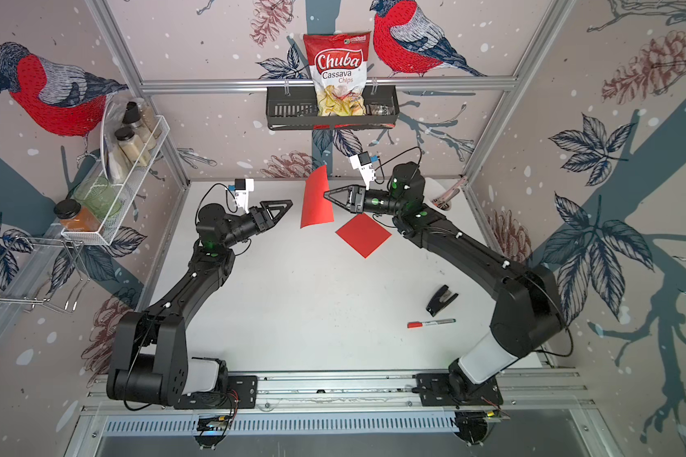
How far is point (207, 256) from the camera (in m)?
0.659
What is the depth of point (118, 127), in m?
0.763
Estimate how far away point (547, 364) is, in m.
0.813
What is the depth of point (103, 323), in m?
0.809
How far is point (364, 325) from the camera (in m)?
0.857
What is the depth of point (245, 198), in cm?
72.7
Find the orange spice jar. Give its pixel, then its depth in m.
(73, 216), 0.606 m
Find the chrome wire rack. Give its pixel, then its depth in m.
(45, 273), 0.654 m
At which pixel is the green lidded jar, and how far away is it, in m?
(96, 195), 0.733 m
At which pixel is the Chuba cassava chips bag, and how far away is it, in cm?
(338, 60), 80.9 cm
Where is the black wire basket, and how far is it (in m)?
(288, 108), 0.956 m
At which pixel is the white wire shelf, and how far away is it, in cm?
(105, 206), 67.1 cm
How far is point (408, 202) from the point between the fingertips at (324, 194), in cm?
20.4
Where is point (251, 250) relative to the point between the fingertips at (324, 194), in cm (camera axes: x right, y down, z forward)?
-17.8, 13.7, -0.6
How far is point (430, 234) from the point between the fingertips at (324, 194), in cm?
26.4
